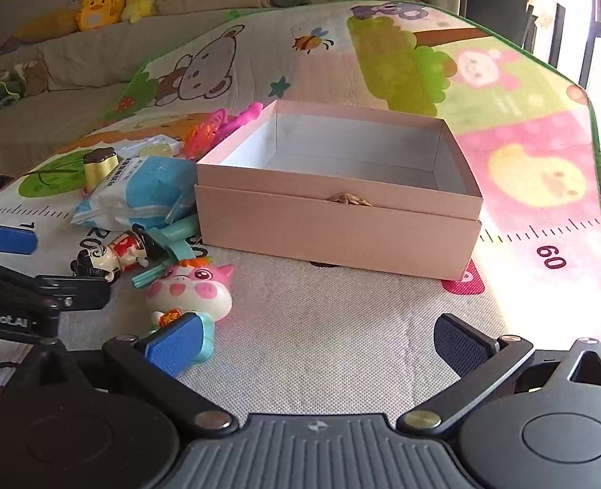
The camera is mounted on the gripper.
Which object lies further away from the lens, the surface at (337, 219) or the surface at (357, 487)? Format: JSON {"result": "surface at (337, 219)"}
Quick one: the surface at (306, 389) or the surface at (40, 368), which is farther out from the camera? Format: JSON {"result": "surface at (306, 389)"}
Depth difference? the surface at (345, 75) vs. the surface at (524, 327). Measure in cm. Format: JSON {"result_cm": 33.5}
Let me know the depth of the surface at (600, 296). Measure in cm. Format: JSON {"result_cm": 20.3}
